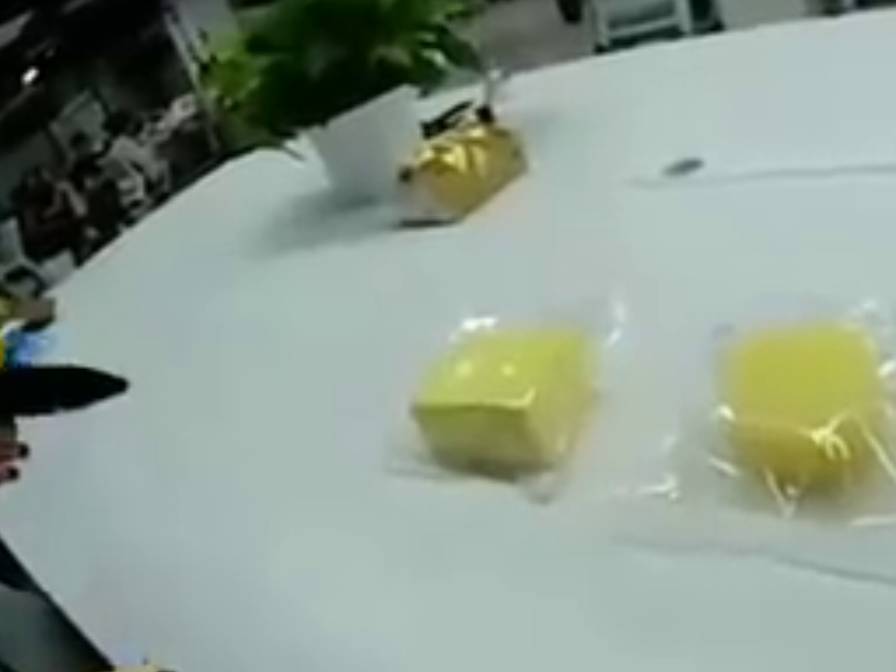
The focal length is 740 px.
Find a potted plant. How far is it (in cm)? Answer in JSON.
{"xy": [341, 54], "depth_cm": 82.2}
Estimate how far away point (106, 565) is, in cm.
46.0
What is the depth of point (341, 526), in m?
0.409
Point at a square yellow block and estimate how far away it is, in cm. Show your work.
Location: (502, 393)
Endpoints: (414, 400), (593, 400)
Size in the image = 593 - 414 = 179 px
True size ~ 9.9 cm
Distance from the camera = focal length * true size / size in the image = 740 * 9.9 / 179 = 40.9 cm
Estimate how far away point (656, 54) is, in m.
1.161
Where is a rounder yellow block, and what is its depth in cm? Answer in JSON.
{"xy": [806, 404], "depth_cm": 30.4}
